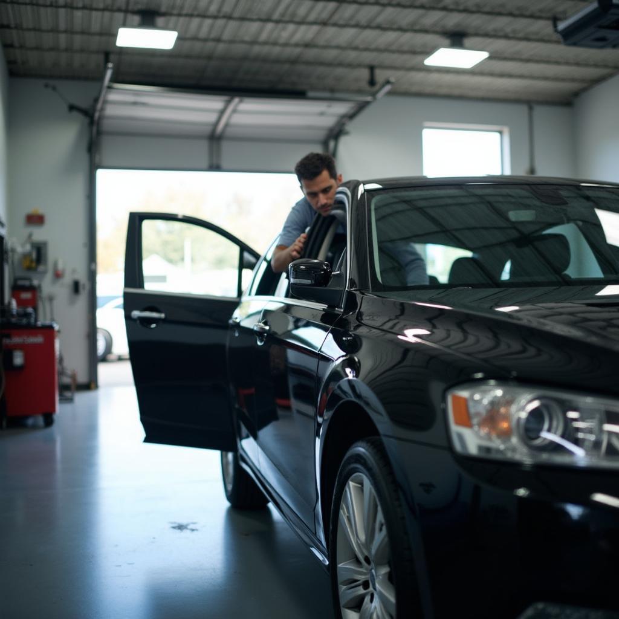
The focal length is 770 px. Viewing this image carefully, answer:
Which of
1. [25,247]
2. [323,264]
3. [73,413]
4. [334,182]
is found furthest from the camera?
[25,247]

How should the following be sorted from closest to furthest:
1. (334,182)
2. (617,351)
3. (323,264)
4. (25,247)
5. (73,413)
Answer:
1. (617,351)
2. (323,264)
3. (334,182)
4. (73,413)
5. (25,247)

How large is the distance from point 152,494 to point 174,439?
2.64 ft

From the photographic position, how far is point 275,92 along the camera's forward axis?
988 cm

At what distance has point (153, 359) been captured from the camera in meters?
3.82

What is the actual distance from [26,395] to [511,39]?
730cm

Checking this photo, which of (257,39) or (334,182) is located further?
(257,39)

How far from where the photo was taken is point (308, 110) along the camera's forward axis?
10789mm

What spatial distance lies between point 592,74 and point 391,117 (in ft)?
9.98

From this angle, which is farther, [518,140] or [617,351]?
[518,140]

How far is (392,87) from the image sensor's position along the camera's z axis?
38.9 feet

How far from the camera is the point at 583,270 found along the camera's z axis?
233 centimetres

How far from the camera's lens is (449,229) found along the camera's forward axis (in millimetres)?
2455

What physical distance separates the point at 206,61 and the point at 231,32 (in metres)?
1.17

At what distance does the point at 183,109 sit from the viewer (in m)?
10.4

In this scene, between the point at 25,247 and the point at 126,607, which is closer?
the point at 126,607

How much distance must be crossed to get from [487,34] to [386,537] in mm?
9209

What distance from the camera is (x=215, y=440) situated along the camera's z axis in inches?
146

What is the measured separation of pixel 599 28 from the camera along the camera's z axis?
5.76 meters

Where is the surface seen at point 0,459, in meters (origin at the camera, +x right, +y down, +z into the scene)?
(-2.27, 1.10, 5.67)

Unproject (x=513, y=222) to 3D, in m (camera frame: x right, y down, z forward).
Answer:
(0.65, -0.28, 2.47)

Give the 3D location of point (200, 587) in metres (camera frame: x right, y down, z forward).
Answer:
(-0.41, 1.05, 2.90)

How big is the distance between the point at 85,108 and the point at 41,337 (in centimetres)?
460
